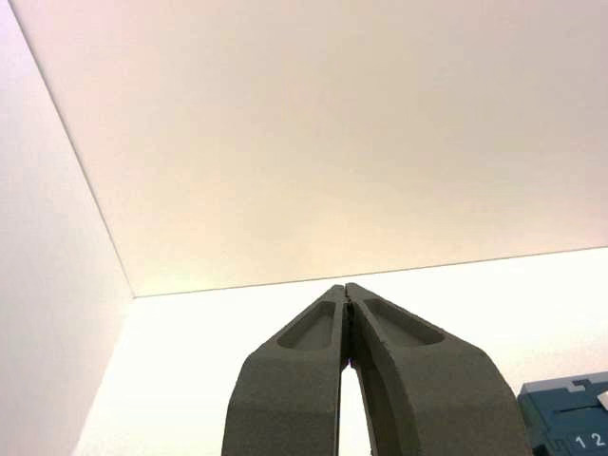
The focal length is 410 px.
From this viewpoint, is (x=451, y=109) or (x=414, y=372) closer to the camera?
(x=414, y=372)

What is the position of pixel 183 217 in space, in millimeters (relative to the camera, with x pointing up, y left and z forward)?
(15, 166, 578)

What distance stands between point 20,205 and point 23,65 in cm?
15.1

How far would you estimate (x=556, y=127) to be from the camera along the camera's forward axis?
53.3 centimetres

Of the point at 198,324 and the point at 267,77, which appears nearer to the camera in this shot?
the point at 267,77

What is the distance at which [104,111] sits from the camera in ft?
1.624

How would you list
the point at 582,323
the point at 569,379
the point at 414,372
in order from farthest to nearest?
the point at 582,323 → the point at 569,379 → the point at 414,372

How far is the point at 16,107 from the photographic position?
0.429 m

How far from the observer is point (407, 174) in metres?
0.559

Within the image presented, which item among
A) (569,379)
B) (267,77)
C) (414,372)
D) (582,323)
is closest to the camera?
(414,372)

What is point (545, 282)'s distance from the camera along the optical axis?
601mm

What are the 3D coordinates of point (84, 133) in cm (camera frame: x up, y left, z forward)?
(11.5, 26.7, 50.8)

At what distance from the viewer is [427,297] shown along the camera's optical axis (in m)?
0.600

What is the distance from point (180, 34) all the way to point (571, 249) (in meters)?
0.653

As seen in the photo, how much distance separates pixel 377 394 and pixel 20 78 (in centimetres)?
49.7

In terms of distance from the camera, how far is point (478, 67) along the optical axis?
19.12 inches

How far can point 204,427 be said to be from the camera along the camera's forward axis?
47.2 centimetres

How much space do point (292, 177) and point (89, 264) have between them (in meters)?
0.285

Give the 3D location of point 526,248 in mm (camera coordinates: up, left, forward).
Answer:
(-33, -358, 645)

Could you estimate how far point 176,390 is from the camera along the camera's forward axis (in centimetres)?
51.6

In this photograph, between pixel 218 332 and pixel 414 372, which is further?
pixel 218 332

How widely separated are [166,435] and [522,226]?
569 mm

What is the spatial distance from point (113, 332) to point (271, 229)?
263mm
